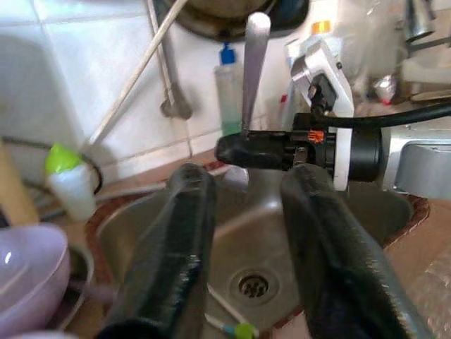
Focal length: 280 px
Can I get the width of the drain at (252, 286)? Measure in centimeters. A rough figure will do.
Approx. 8cm
